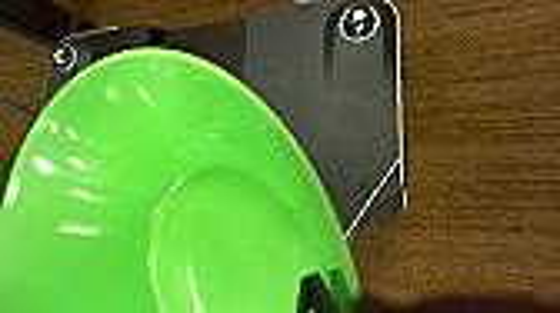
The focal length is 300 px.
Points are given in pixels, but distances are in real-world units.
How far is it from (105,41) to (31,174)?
19.46 inches

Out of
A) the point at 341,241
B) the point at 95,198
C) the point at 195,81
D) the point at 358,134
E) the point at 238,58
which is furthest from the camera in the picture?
the point at 238,58

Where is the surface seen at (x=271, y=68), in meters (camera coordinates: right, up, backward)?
(-0.012, 0.135, -0.458)

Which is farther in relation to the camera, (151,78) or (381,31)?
(381,31)

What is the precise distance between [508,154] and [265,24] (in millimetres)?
501

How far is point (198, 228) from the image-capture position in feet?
0.581

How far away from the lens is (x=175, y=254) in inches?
7.16

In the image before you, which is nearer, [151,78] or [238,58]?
[151,78]

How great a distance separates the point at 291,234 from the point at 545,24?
66.5 centimetres

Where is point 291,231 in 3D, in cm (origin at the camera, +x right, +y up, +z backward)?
(0.6, -3.9, -15.5)

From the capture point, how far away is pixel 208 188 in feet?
0.582

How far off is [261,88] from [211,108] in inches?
12.50

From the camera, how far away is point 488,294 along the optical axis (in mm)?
626

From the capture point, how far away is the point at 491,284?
23.50 inches

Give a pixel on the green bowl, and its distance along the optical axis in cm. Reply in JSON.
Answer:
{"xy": [171, 201], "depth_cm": 18.6}

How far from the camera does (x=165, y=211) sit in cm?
18.6

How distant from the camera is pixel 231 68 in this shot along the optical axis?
518mm

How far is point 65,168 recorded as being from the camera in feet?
0.570
